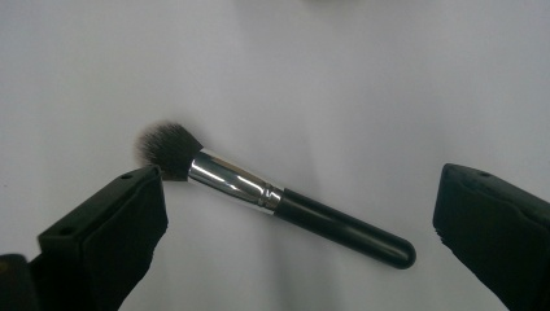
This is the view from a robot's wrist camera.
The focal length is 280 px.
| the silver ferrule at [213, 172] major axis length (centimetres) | 5.1 |
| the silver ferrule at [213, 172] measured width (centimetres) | 1.5 |
